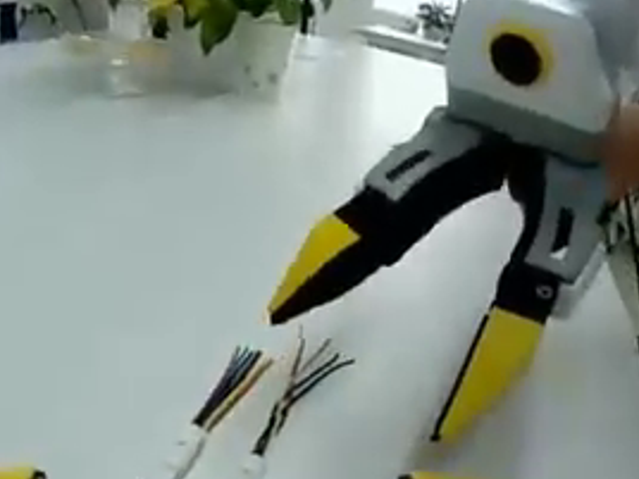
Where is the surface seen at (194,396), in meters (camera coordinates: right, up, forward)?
(-0.053, -0.069, 0.207)

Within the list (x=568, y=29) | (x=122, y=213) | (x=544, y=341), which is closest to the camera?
(x=568, y=29)

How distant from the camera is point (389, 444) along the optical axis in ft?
0.67

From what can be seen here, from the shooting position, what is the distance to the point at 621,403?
254 mm

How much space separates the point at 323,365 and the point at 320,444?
4.9 centimetres

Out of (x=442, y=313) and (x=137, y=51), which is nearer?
(x=442, y=313)

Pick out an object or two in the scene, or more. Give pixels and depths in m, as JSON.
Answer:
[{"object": "small white JST connector", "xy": [177, 461], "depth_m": 0.174}]

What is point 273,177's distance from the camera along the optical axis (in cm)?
45.1

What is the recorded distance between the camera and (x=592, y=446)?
220 mm

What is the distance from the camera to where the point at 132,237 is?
31.4cm

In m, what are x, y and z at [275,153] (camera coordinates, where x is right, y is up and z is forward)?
(-0.045, 0.089, 0.514)

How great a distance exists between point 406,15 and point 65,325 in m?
5.68

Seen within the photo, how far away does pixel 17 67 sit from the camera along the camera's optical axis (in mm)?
759

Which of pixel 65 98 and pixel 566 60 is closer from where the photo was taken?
pixel 566 60

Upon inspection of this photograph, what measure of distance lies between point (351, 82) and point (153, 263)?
0.82 metres

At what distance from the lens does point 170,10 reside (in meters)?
0.62

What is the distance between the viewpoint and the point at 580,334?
315 mm

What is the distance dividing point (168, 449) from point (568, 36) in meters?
0.22
